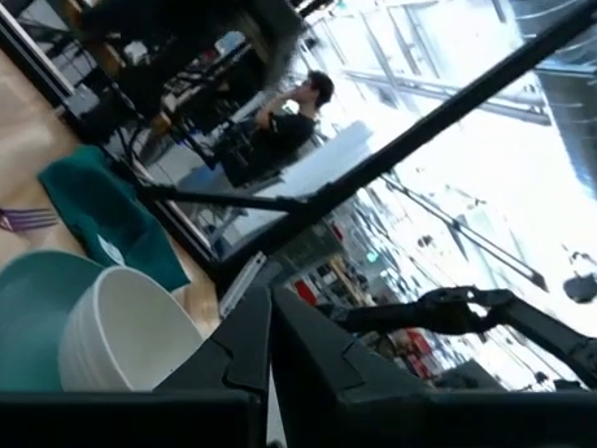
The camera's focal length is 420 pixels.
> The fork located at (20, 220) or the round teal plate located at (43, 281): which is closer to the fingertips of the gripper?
round teal plate
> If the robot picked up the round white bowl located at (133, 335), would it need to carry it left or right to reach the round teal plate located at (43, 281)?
left
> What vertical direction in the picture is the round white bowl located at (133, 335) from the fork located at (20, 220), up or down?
down
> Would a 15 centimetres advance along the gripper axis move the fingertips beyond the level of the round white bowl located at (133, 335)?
No.
